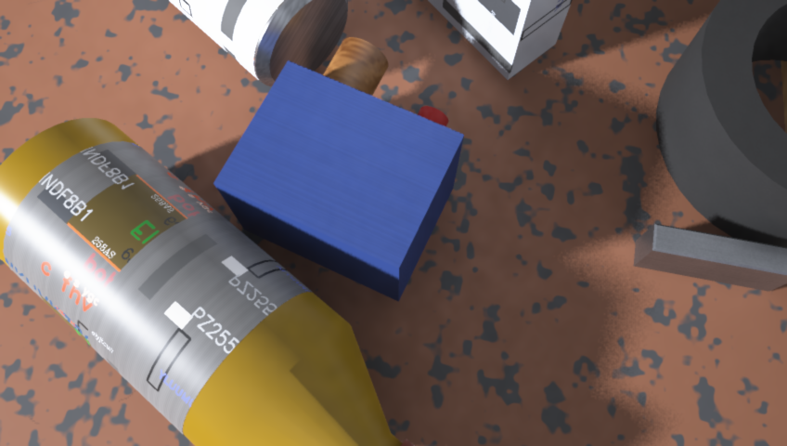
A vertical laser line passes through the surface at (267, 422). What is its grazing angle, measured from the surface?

About 57 deg

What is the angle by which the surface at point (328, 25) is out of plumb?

About 0 deg

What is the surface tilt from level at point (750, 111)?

About 0 deg

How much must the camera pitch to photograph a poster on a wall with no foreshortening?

About 71 deg

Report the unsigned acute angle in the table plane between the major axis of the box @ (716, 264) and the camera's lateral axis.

About 11 deg

